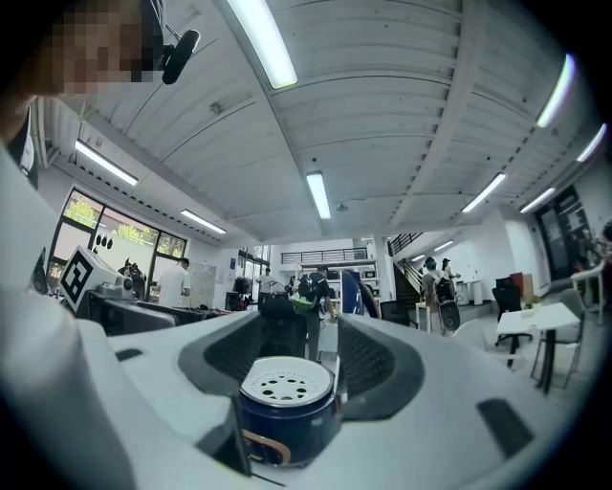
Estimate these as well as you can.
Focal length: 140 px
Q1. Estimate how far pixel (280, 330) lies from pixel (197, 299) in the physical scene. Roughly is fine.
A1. 3.7 metres.

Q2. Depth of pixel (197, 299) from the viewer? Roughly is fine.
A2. 3.5 metres.

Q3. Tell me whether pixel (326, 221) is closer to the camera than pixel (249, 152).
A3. No.

